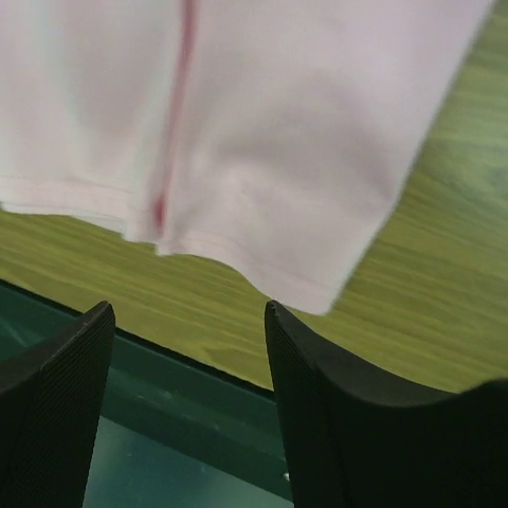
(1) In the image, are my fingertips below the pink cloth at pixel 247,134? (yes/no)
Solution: Yes.
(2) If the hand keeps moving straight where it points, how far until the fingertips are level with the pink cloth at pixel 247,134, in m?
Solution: 0.082 metres.
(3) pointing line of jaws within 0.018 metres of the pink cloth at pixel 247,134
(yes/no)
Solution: No.
